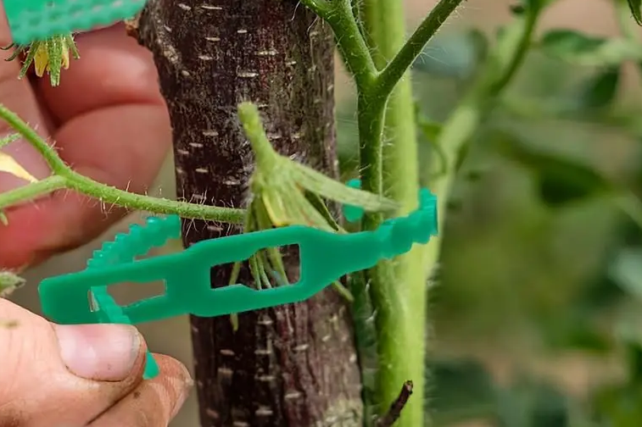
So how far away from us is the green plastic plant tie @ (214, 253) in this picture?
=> about 25.9 cm
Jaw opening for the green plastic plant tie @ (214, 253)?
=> about 1.2 cm
